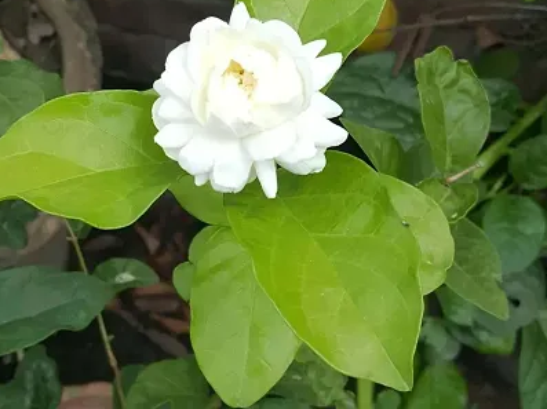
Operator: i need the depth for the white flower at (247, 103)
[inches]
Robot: I'd say 11.9 inches.
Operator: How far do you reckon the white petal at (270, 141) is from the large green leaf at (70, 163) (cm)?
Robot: They're about 5.6 centimeters apart.
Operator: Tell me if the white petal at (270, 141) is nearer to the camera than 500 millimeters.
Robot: yes
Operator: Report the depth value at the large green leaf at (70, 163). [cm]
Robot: The camera is 32.4 centimeters from the large green leaf at (70, 163).
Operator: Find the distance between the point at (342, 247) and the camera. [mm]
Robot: The camera is 319 millimeters from the point at (342, 247).
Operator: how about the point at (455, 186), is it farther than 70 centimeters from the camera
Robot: no
